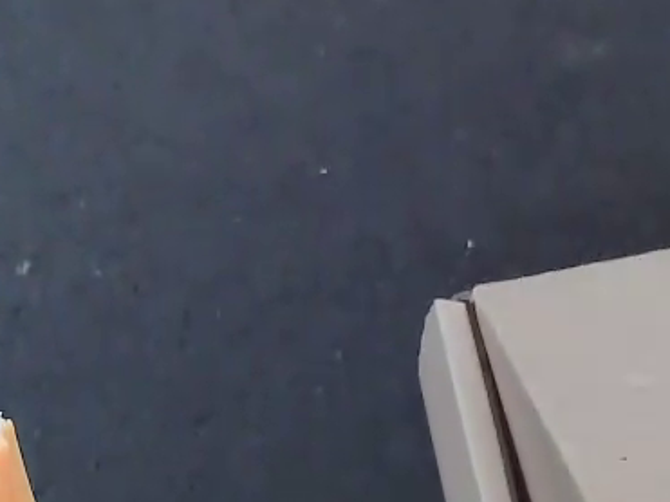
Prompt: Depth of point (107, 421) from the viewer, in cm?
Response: Somewhere near 27.3 centimeters.

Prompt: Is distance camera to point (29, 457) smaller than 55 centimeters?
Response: Yep

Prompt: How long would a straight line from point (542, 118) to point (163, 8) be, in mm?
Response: About 126 millimeters apart.

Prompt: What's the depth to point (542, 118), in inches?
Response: Close to 11.7 inches.

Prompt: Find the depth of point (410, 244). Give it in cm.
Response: 28.6 centimeters or so.

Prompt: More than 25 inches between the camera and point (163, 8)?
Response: Nope

